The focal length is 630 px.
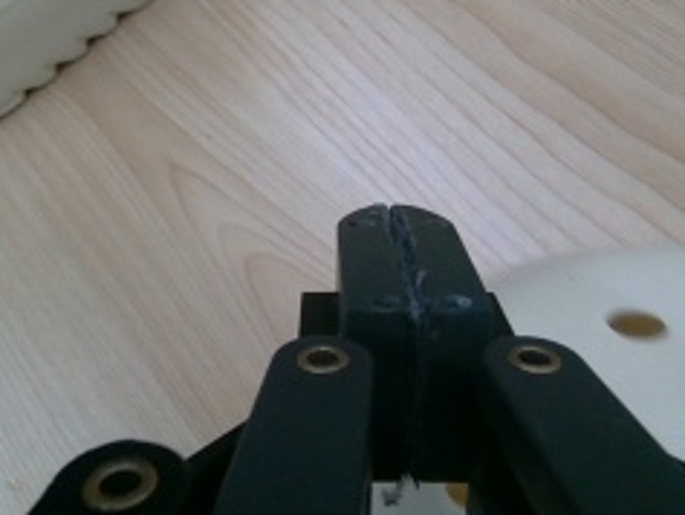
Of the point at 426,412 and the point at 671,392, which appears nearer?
the point at 426,412

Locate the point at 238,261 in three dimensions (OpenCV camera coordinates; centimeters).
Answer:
(-3.3, 0.1, 20.1)

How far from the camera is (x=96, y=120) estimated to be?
23.0cm

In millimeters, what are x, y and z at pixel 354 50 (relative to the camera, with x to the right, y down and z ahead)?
(4, -73, 219)

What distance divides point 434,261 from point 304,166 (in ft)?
0.407

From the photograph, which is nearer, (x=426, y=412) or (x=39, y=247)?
(x=426, y=412)

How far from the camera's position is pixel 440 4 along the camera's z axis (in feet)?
0.719

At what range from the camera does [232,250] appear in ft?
0.664

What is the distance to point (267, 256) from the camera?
199 millimetres

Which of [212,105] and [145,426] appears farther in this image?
[212,105]

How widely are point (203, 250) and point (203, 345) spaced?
0.031 m

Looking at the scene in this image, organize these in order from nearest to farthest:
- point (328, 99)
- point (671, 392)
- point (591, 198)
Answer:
1. point (671, 392)
2. point (591, 198)
3. point (328, 99)

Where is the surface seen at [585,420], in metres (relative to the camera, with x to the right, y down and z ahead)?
(0.024, 0.016, 0.064)

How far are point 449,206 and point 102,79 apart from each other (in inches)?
5.61

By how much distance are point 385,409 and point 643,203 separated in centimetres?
13.4

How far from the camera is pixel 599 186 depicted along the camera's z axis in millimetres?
187

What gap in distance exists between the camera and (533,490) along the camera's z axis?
62mm

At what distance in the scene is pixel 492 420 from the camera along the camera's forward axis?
7.2 cm

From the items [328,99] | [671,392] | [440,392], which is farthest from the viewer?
[328,99]

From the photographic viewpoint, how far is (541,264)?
7.18 inches

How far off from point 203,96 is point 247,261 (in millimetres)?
68

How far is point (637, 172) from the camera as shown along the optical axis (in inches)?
7.33
